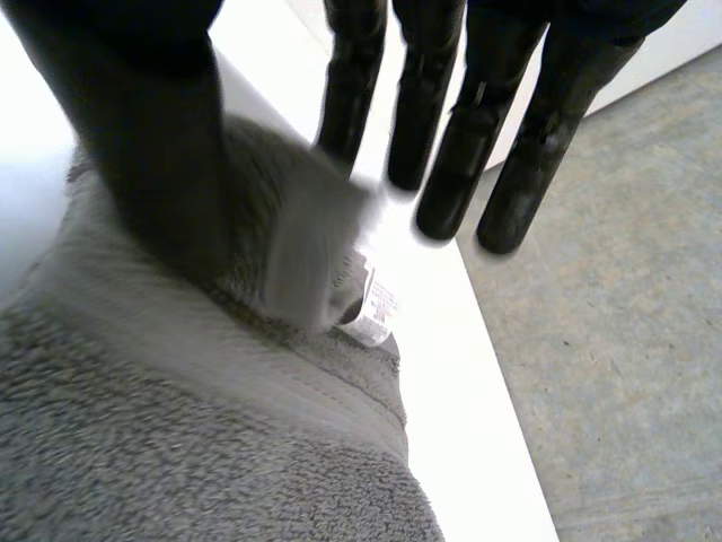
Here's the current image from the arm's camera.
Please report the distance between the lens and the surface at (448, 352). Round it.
Its depth is about 49 cm.
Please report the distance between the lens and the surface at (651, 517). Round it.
Its depth is about 49 cm.
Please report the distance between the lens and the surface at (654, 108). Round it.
Its depth is about 70 cm.
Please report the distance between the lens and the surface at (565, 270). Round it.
Its depth is about 67 cm.
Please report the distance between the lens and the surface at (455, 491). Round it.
Its depth is about 34 cm.
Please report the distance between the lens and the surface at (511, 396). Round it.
Its depth is about 63 cm.
